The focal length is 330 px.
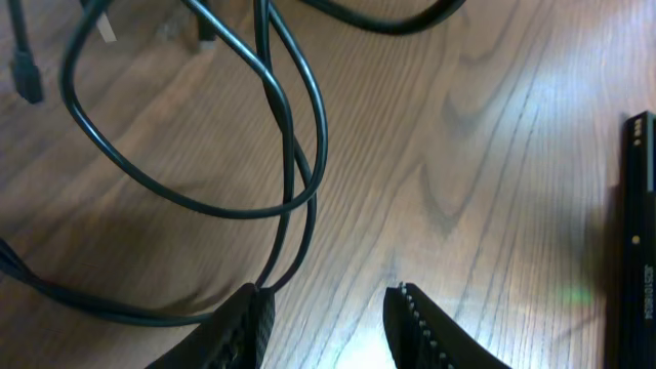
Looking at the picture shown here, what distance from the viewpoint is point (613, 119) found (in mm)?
361

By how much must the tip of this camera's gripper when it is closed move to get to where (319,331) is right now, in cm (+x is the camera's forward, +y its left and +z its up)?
(11.5, 0.6, -5.9)

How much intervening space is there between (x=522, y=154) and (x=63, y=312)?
361 mm

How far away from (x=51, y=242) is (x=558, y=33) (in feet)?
1.683

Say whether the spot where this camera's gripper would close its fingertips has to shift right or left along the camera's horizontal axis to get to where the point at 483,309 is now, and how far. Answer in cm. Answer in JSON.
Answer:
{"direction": "right", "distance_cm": 11.5}

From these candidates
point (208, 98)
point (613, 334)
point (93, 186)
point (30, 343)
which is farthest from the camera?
point (613, 334)

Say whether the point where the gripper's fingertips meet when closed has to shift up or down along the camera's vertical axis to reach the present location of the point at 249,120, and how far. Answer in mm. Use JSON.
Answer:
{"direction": "up", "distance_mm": 81}

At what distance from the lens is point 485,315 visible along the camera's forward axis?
245 mm

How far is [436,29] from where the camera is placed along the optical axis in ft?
1.087

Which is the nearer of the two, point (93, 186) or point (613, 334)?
point (93, 186)

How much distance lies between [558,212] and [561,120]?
0.104 metres

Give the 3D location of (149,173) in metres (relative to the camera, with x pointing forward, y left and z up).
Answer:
(0.214, 0.117, 0.007)

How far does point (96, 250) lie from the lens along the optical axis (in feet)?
0.631

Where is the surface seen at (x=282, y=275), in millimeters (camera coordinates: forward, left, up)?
(215, 31, -58)

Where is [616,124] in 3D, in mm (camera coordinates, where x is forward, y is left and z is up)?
(360, -312, 66)

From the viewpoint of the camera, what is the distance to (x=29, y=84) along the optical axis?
0.211 m

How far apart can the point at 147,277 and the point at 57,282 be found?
45mm

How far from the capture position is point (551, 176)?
30.8 cm

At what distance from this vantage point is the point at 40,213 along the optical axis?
7.51 inches

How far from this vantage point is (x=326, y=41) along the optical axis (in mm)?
288

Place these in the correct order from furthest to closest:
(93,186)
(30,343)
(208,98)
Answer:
(208,98) > (93,186) > (30,343)

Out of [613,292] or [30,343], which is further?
[613,292]

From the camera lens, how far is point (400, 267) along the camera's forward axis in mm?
239

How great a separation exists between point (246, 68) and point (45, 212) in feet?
0.529

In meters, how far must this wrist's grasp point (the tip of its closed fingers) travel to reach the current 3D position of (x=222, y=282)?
0.130

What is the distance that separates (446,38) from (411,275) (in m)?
0.237

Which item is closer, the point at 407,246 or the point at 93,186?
the point at 93,186
